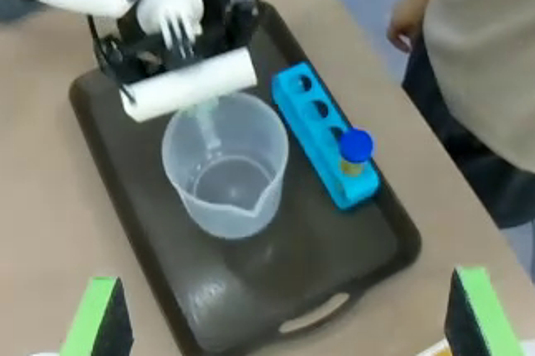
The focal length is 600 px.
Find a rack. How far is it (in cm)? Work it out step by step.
Pixel: (322, 129)
Edge pixels: (286, 70), (362, 199)
Size in the image = sqrt((362 - 286)^2 + (199 - 70)^2) = 150 px
True size ≈ 17.2 cm
Distance from the camera = focal length * true size / size in the image = 600 * 17.2 / 150 = 68.8 cm
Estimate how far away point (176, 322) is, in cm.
60.4
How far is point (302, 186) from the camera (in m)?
0.69
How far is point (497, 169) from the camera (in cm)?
80.0
